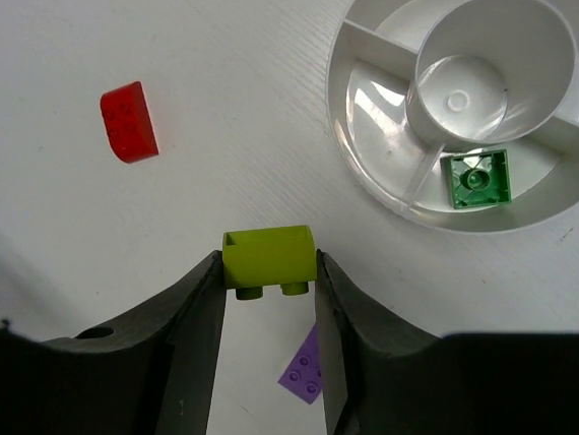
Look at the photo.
point <111, 248> depth ... 36.3 cm
estimated 3D distance, point <247, 430> to point <318, 18> ... 34.5 cm
range to point <343, 413> ... 7.3 cm
point <247, 430> distance to camera ... 35.0 cm
distance point <111, 248> to point <343, 413> ... 33.7 cm
